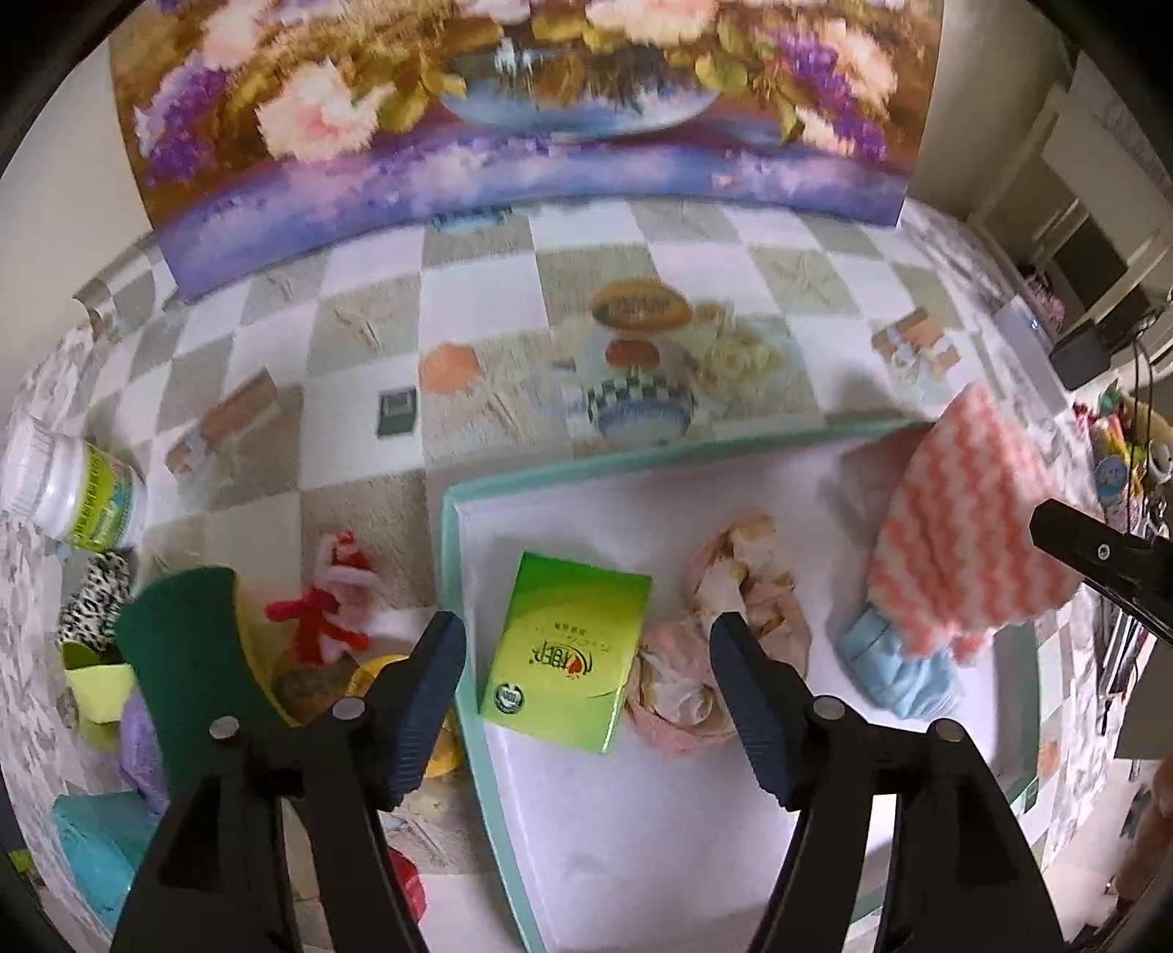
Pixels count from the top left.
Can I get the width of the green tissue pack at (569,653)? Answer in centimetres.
I'd say 4.6 cm.
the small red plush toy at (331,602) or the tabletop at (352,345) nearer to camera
That's the small red plush toy.
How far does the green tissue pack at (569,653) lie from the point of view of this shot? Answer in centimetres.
Somewhere near 14.3 cm.
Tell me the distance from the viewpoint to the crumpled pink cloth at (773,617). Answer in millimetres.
The crumpled pink cloth at (773,617) sits about 150 mm away.
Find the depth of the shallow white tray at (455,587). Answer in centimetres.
It's 15.2 cm away.
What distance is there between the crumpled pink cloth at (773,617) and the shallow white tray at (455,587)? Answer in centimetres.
I get 11.5 cm.
